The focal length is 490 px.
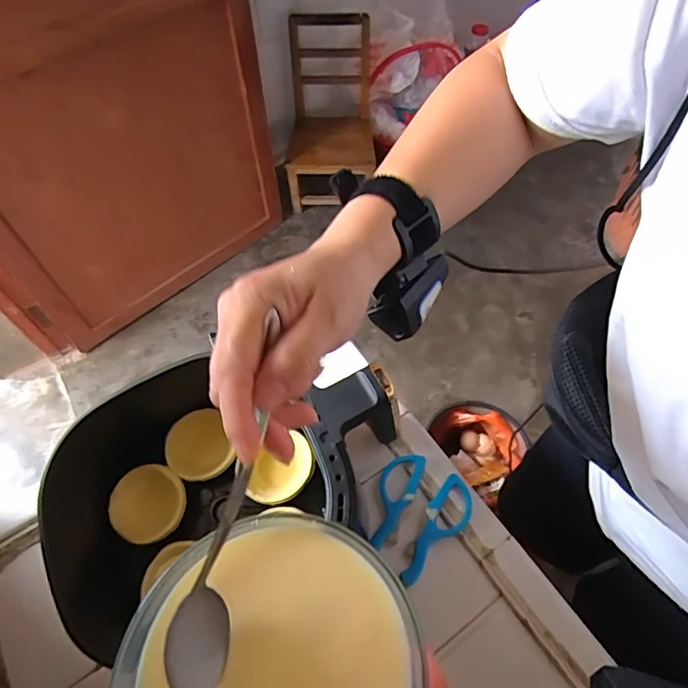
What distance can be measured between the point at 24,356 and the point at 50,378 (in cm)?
11.2

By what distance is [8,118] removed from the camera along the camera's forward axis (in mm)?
986

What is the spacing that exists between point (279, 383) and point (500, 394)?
125.3 cm

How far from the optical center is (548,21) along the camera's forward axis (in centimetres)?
30.0

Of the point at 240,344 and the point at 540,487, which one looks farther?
the point at 540,487

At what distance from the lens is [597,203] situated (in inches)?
70.76

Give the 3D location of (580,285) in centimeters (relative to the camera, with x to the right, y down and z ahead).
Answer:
(76.6, -18.8, 156.3)

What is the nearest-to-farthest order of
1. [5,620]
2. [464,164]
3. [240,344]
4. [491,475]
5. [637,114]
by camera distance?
[240,344], [637,114], [464,164], [5,620], [491,475]

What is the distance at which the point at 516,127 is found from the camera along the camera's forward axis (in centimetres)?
33.9

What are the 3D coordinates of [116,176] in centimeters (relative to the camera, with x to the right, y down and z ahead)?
(-58.2, -42.9, 126.6)

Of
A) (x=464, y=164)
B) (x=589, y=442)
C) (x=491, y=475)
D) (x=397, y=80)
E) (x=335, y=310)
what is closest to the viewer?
(x=335, y=310)

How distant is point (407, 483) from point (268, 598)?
0.232 m

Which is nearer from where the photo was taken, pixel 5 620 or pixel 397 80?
pixel 5 620

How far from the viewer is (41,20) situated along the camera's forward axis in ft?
3.005

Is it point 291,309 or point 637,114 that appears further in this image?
point 637,114

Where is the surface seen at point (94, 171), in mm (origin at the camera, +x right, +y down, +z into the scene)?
(-612, -422, 1211)

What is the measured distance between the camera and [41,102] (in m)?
0.997

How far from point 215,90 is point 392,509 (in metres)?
1.320

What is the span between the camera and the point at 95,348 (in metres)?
1.489

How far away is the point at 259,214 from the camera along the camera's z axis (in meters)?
1.668

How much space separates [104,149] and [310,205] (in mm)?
721

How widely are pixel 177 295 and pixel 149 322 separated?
12.1 cm

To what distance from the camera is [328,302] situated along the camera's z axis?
0.237 m
